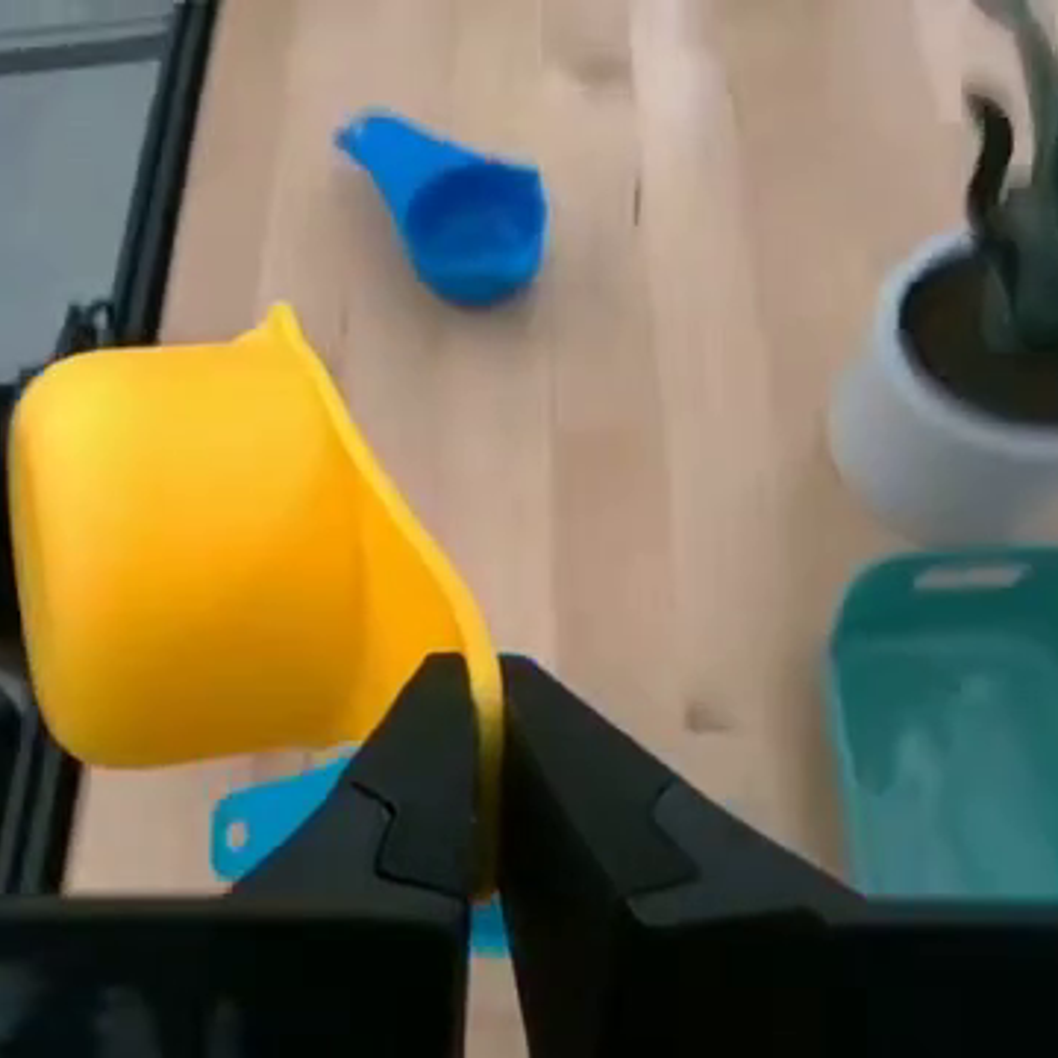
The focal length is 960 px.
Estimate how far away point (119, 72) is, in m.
1.740
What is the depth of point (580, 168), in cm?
46.8
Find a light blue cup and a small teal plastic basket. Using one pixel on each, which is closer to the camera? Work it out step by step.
Light blue cup: at (465, 201), depth ≈ 44.2 cm
Small teal plastic basket: at (1047, 783), depth ≈ 32.4 cm
Comparison: 32.4 < 44.2
Closer to the camera: small teal plastic basket
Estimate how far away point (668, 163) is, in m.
0.460
